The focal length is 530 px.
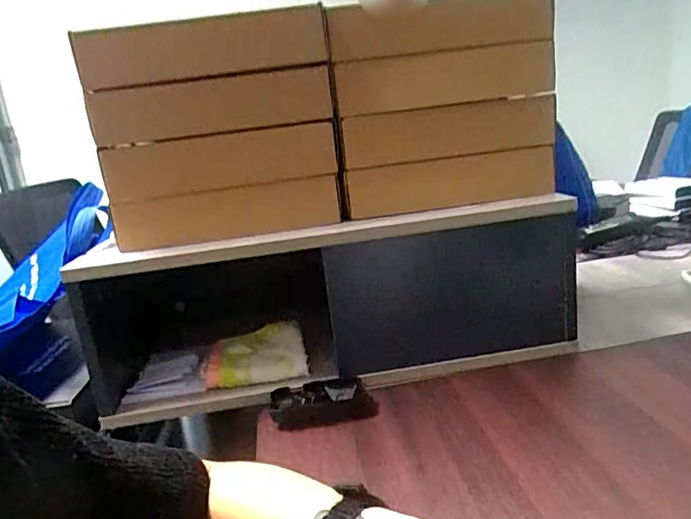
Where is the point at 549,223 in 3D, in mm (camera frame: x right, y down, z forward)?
(250, -44, 647)

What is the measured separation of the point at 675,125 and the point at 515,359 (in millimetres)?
1315

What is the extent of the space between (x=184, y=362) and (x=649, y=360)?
1.976ft

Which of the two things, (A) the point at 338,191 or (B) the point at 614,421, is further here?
(A) the point at 338,191

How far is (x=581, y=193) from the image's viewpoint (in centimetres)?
100.0

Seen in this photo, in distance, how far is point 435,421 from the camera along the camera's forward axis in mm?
580

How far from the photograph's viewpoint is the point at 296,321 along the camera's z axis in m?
0.754

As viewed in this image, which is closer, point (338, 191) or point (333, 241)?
point (333, 241)

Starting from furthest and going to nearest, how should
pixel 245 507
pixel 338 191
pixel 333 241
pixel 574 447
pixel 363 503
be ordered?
pixel 338 191 > pixel 333 241 > pixel 574 447 > pixel 245 507 > pixel 363 503

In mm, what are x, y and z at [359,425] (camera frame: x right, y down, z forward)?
(16, 186, 591)

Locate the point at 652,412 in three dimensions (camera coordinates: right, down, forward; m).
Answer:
(0.313, 0.156, 0.538)

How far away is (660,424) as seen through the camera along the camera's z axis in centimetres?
52.1

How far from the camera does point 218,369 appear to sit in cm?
69.6

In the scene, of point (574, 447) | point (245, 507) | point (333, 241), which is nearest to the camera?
point (245, 507)

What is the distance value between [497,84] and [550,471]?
1.865ft

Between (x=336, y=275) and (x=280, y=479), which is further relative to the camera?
(x=336, y=275)

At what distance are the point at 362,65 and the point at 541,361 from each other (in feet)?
1.423

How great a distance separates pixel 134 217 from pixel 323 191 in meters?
0.482

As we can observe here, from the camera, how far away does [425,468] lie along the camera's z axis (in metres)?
0.508

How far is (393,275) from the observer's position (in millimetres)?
679

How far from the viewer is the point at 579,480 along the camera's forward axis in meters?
0.483

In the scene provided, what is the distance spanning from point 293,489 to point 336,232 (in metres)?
0.327

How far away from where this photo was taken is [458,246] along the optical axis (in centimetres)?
64.9
